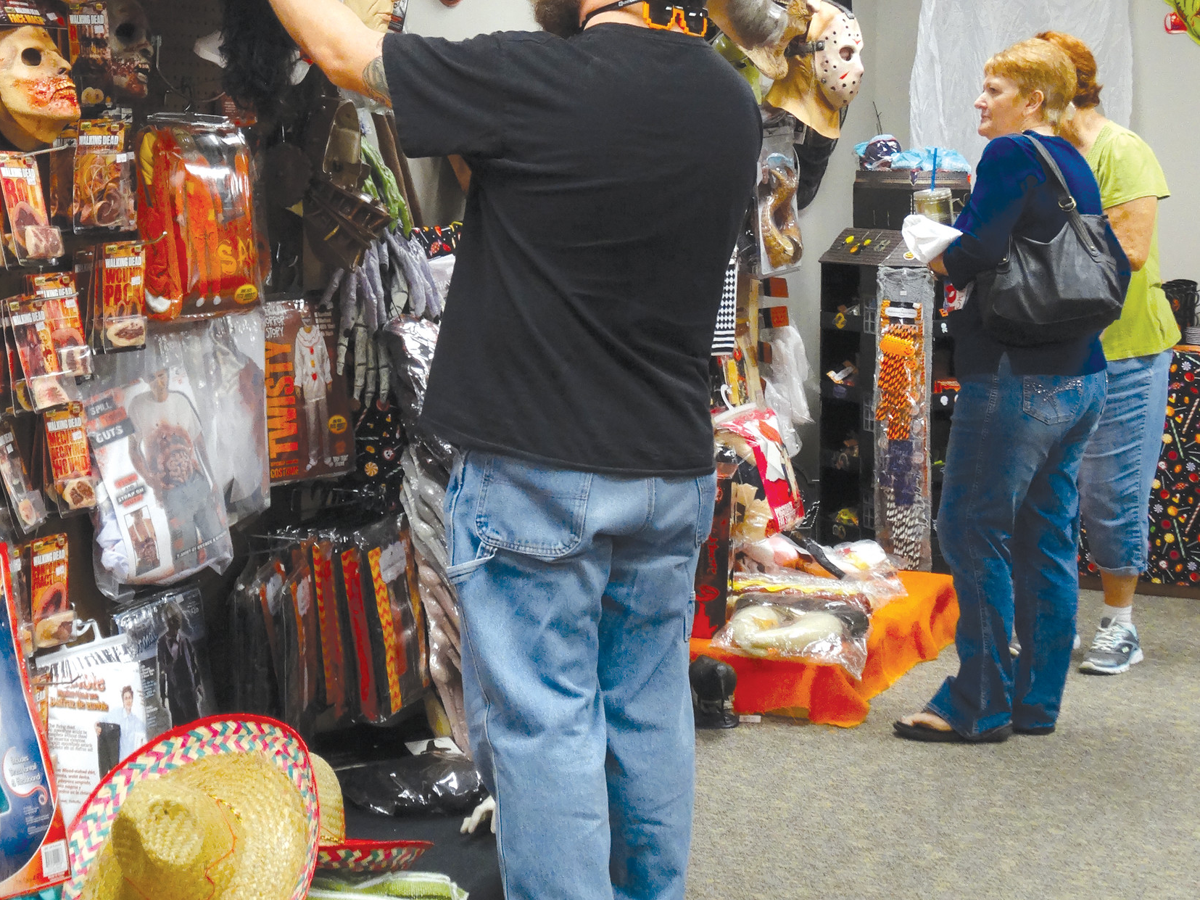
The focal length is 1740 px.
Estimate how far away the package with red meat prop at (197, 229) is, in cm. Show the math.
Endpoints: (187, 114), (205, 314)
Actual size ≈ 31.5 cm
Apparent size = sqrt((205 - 187)^2 + (314 - 114)^2) = 201 px
Distance = focal length * actual size / apparent size = 1740 * 31.5 / 201 = 272.7 cm
